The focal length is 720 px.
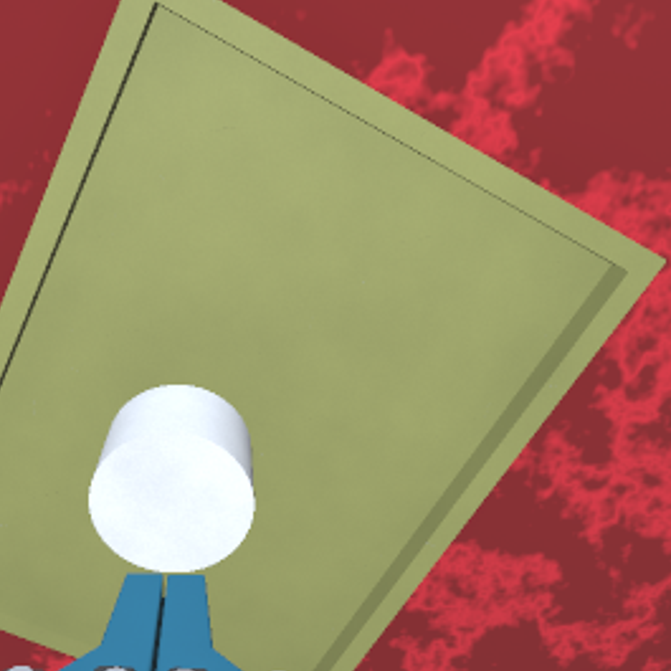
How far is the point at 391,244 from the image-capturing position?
0.203 m

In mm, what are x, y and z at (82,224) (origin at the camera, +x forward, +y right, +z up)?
(189, -69, 30)

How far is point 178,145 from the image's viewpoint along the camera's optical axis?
18.6 centimetres

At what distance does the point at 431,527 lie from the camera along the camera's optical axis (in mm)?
228

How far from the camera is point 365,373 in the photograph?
21.4 centimetres

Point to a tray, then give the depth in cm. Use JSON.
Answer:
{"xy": [277, 310], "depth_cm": 20.4}

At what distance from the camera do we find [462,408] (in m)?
0.223

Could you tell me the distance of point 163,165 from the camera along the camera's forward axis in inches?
7.36

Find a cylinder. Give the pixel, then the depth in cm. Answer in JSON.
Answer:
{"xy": [173, 479], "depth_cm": 18.3}

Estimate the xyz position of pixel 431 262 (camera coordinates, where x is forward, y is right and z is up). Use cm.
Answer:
(20.6, 2.5, 1.9)

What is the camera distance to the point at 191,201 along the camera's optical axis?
191mm

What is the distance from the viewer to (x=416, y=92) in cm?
19.4
